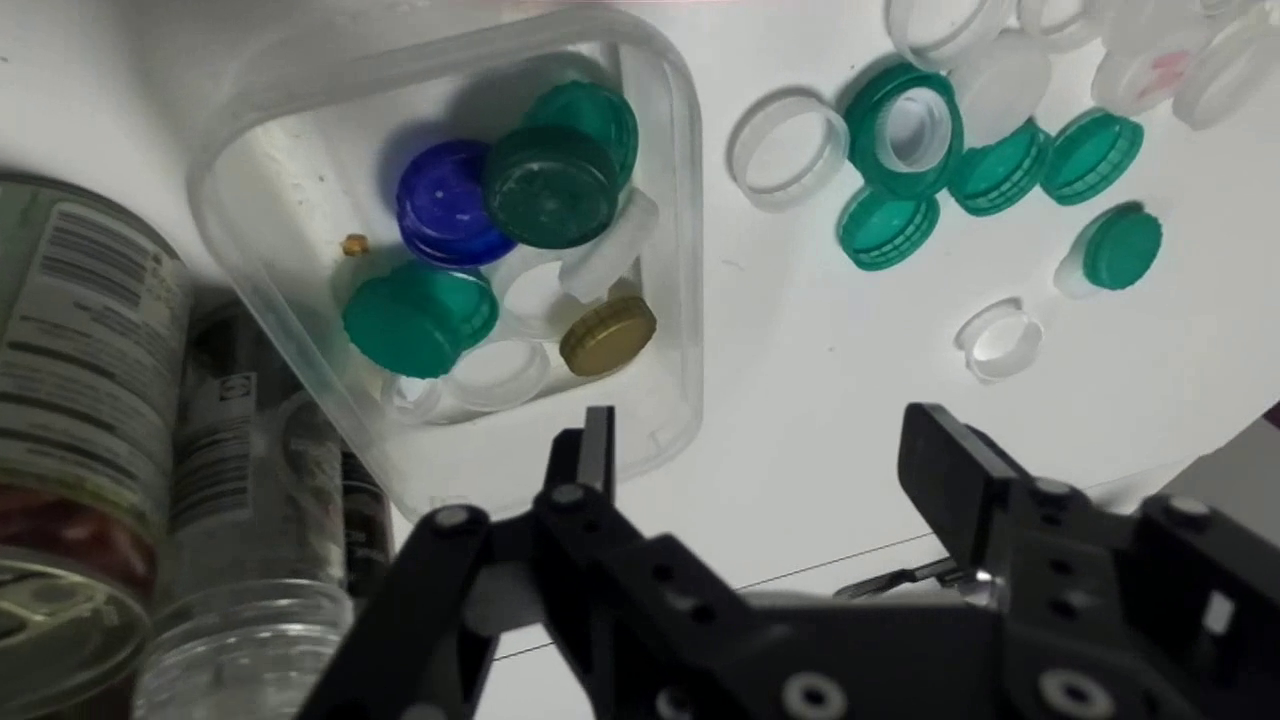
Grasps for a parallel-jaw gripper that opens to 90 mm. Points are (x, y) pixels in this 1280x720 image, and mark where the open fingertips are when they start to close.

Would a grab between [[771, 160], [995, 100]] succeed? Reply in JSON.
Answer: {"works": true}

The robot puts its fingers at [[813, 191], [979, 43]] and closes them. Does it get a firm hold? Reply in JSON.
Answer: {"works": true}

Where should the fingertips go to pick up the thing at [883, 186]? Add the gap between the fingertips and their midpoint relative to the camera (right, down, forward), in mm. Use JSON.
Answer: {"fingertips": [[824, 188], [965, 44]], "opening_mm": 63, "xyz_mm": [92, -83, 240]}

